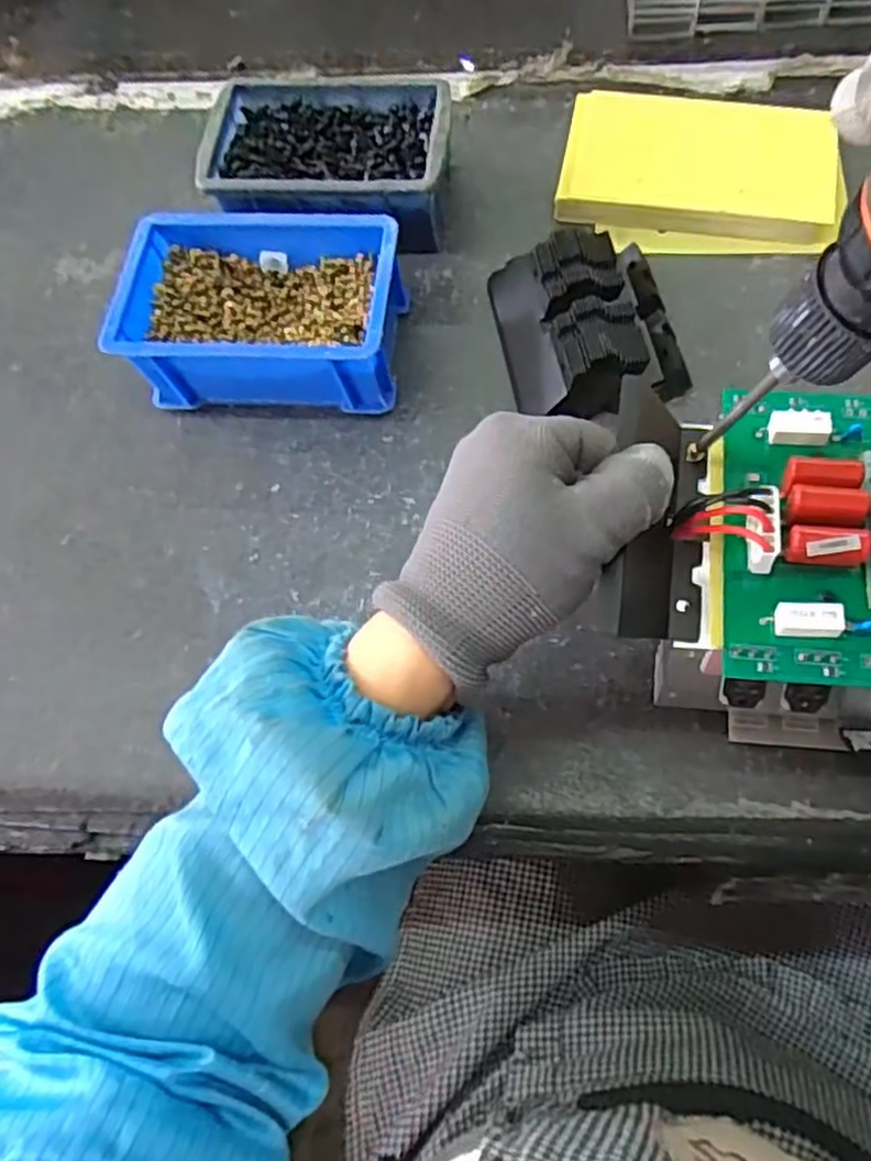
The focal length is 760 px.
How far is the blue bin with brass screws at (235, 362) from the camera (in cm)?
42.8
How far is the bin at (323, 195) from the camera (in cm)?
47.7
